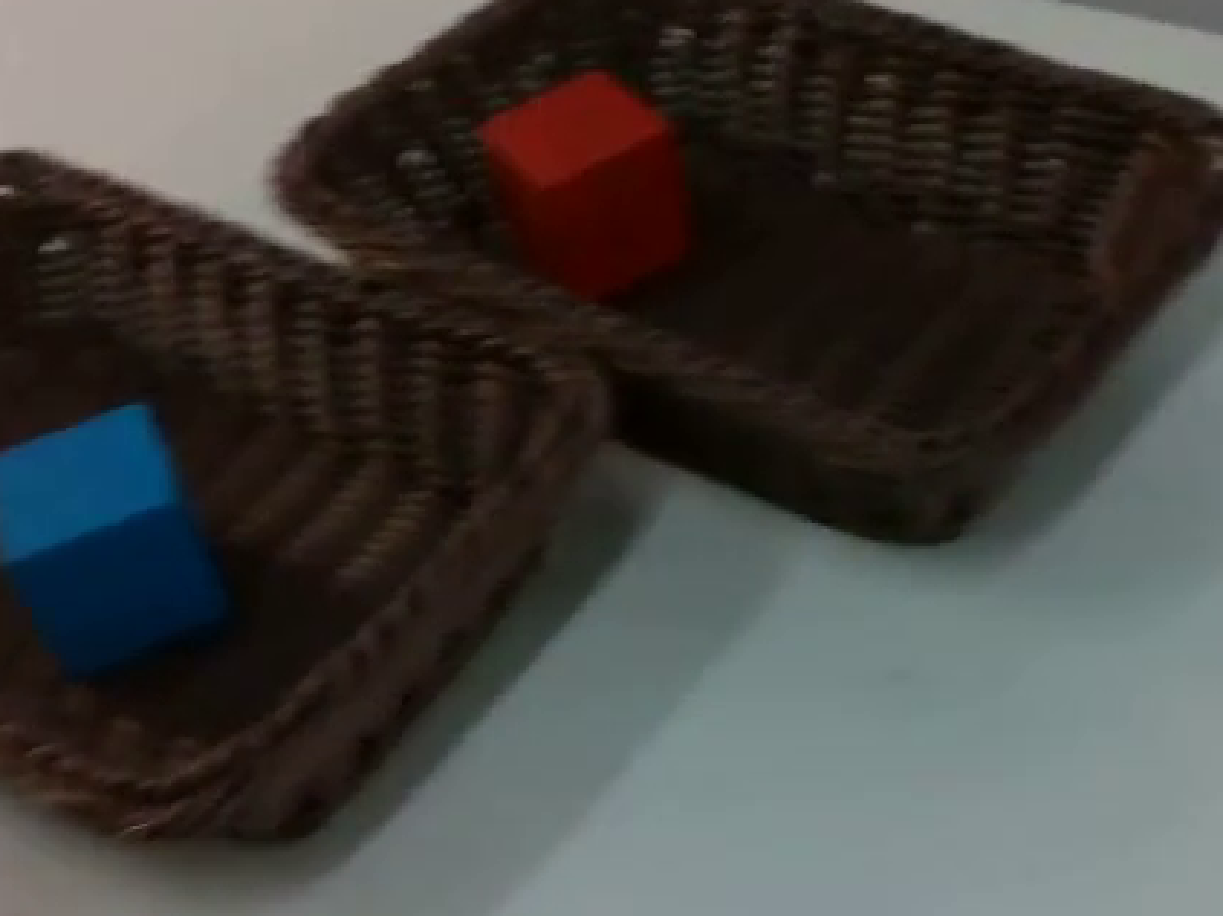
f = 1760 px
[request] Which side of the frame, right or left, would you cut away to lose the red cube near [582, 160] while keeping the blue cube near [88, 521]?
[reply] Right.
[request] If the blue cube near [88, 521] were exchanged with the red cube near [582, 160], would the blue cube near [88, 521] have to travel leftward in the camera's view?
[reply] No.
